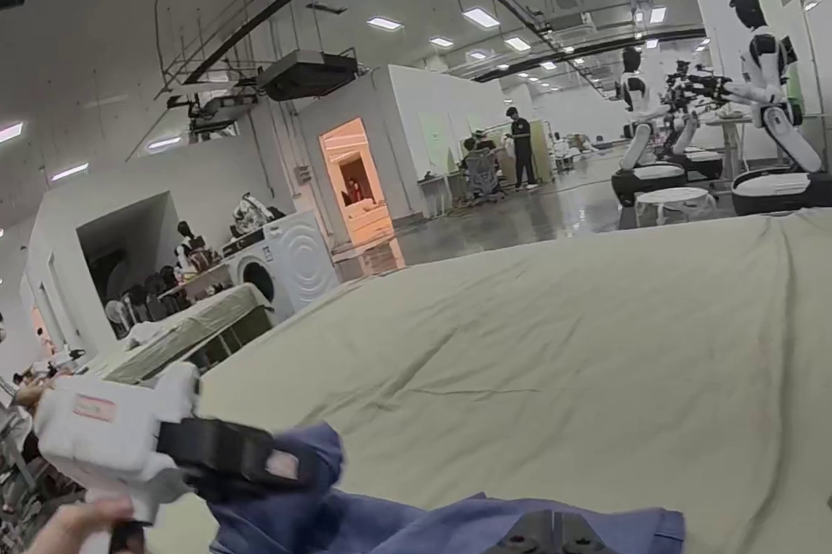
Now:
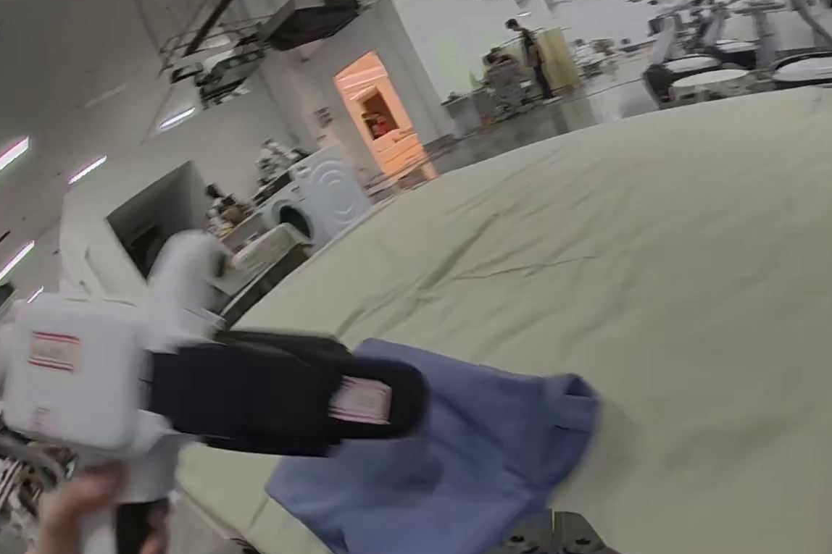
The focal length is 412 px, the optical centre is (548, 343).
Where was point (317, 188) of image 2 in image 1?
[286, 251]
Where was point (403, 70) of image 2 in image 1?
[386, 141]
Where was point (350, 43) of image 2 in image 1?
[341, 105]
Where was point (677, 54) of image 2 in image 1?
[646, 160]
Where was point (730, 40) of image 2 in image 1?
[698, 148]
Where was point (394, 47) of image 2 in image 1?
[382, 116]
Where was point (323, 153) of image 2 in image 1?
[297, 216]
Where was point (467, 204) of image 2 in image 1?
[430, 308]
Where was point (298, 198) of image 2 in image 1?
[267, 257]
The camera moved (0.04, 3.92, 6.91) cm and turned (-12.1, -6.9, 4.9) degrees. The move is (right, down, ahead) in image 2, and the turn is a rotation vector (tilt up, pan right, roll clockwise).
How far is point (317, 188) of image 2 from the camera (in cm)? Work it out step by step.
Same point in image 1: (286, 251)
Lens distortion: too large to triangulate
Estimated depth ~ 246.8 cm
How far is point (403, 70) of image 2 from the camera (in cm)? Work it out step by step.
Same point in image 1: (386, 141)
Lens distortion: too large to triangulate
Estimated depth ~ 606.6 cm
